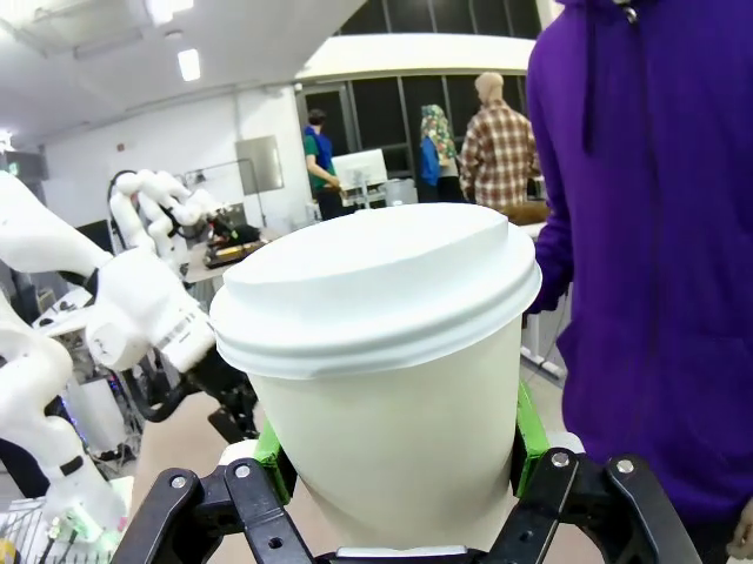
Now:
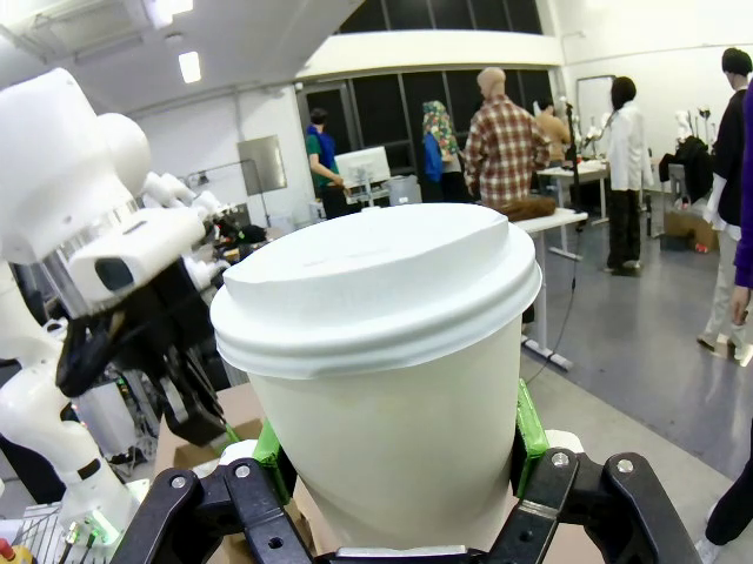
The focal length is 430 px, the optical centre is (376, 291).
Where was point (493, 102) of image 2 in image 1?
[490, 107]
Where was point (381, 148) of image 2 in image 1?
[379, 151]
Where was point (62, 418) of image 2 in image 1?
[47, 413]
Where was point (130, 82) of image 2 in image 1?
[129, 79]
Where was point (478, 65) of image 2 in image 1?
[477, 70]
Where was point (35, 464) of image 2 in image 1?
[20, 458]
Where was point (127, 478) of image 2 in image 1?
[114, 475]
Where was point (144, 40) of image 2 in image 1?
[143, 37]
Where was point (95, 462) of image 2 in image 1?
[78, 458]
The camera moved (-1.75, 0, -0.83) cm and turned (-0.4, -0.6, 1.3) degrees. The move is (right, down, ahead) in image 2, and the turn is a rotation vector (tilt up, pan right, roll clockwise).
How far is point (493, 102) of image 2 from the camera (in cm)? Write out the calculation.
Match in image 1: (490, 107)
Lens distortion: too large to triangulate
Estimated depth ≈ 236.8 cm
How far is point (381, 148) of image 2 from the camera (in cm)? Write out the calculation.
Match in image 1: (379, 151)
Lens distortion: small
With the camera's turn undone = (379, 151) rotated by (0.4, 0.6, -1.3) degrees = (380, 148)
Shift in x = 380 − 381 = -1 px, too small to triangulate
Estimated depth ≈ 502.1 cm
